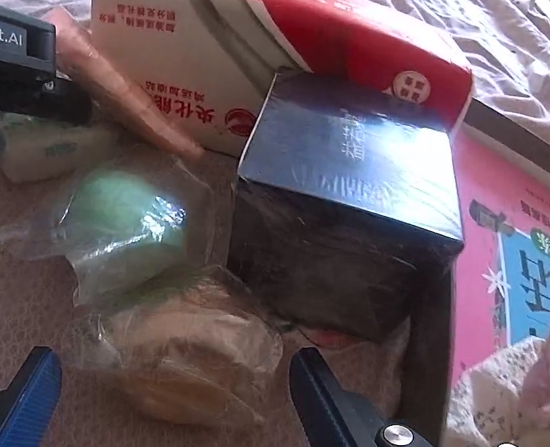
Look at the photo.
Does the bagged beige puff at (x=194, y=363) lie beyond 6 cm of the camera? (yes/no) Yes
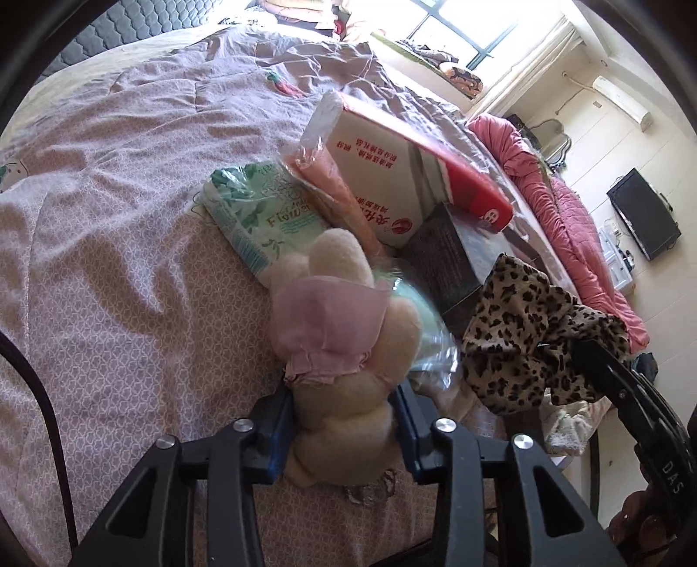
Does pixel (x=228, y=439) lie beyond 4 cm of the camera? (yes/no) Yes
